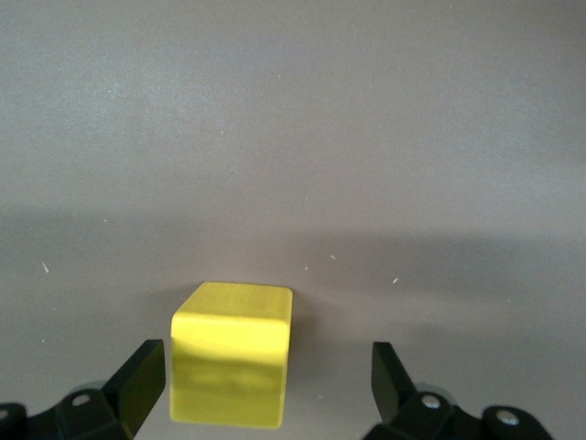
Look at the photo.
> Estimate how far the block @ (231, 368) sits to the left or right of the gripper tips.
Roughly 0.016 meters left for the block @ (231, 368).
